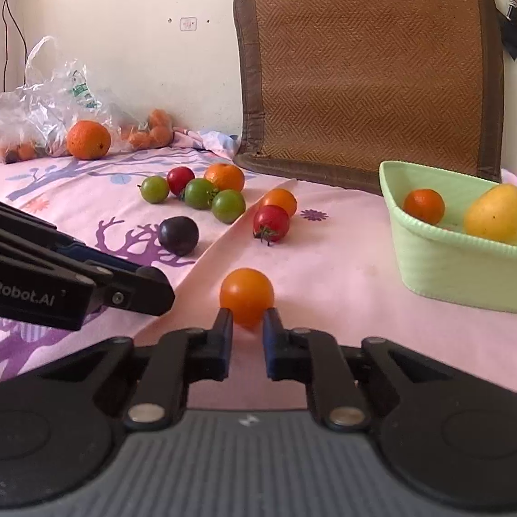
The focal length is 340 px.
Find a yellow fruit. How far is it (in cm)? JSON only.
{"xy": [498, 213], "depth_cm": 21.4}
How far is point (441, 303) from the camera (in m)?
0.194
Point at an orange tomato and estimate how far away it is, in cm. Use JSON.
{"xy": [246, 295], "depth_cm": 15.5}
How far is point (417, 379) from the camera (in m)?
0.072
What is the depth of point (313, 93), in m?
0.454
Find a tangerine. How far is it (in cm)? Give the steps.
Position in the image: (225, 177)
Edge pixels: (203, 175), (244, 178)
Size in the image = √((244 - 203)² + (178 - 175)²) = 41 px
Actual size ≈ 4.1 cm
Depth = focal length × actual size / size in the image = 340 × 4.1 / 41 = 34.0 cm
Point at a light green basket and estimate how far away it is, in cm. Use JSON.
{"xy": [477, 262], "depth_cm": 16.5}
